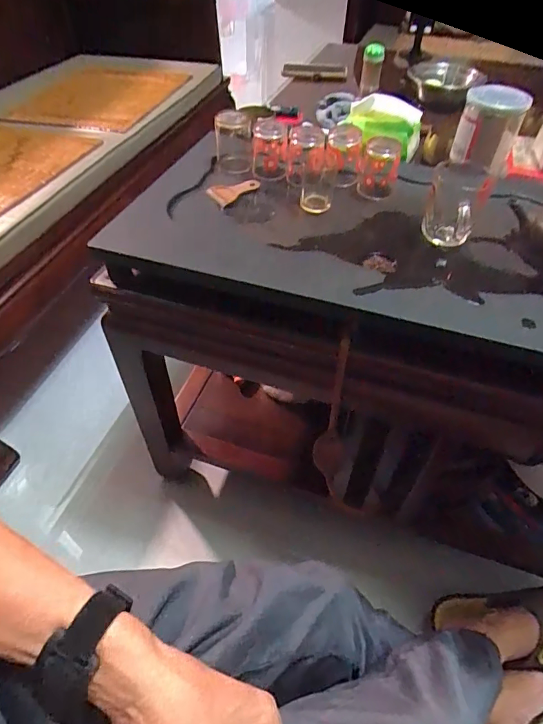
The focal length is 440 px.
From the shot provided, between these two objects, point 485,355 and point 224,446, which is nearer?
point 485,355

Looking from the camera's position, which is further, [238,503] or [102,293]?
[238,503]

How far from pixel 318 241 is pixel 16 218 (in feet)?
2.078

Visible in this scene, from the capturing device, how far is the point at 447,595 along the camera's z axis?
0.772 metres

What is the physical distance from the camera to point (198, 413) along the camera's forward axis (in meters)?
0.920

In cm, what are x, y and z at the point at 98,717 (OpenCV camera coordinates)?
(-10.6, 21.8, 27.1)

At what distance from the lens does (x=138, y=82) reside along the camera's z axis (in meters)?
1.146

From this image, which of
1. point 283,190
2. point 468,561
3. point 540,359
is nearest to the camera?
point 540,359

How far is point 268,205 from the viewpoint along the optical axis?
61.6 centimetres

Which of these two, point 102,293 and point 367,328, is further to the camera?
point 102,293

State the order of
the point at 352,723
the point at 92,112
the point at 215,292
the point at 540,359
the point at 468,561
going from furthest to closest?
the point at 92,112, the point at 468,561, the point at 215,292, the point at 540,359, the point at 352,723

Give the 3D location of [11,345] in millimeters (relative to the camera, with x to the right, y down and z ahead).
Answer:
(-529, -33, 898)

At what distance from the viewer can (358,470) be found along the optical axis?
0.663 m

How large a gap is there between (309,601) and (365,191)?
1.770ft

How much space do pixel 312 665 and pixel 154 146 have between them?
47.28 inches

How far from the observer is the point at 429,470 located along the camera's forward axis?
627 mm

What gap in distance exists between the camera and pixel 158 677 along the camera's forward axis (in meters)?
0.261

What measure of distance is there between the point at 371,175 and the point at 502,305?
0.277 metres

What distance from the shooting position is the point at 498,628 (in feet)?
2.130

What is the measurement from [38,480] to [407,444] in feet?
2.708

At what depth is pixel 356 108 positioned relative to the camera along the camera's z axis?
79.3 cm

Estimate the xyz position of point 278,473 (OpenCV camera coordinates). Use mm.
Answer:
(14, 210, 829)

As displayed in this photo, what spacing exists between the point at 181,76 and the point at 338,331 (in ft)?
3.804
